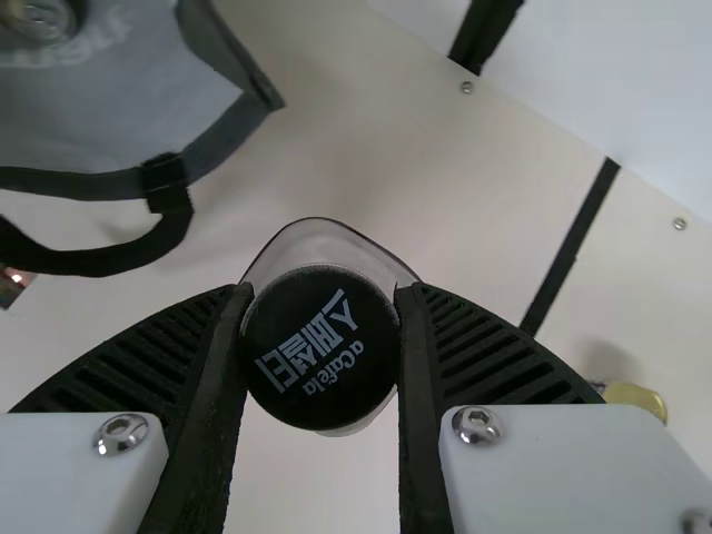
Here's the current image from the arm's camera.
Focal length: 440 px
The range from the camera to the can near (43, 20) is 13.7 inches.
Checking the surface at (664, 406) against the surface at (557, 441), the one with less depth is the surface at (557, 441).
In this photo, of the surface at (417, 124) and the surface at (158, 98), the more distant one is the surface at (417, 124).
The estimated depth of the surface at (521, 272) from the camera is 16.3 inches.
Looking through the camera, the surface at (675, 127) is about 14.8 inches away.
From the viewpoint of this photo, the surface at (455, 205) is 16.5 inches away.
